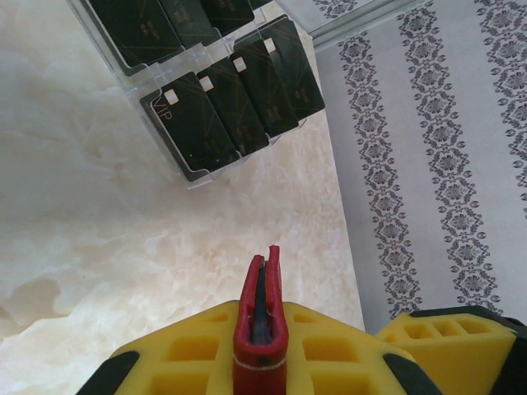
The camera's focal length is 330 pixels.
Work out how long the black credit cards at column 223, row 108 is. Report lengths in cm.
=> Roughly 8.3 centimeters.
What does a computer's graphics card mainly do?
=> It mainly processes and renders images for display on a screen.
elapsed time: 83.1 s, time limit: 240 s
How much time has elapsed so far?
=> So far, 83.1 s have elapsed.
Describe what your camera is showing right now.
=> A yellow and red gripper points over a cream marbled surface toward dark cards in clear holders, with a pale surface bearing dark ornate stripes to the right.
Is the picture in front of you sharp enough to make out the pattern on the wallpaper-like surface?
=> Yes, the dark ornate pattern shows up clearly enough to make out.
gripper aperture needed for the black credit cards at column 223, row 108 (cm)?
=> My estimate is 3.2 centimeters.
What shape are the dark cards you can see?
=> They are rectangles with rounded corners.
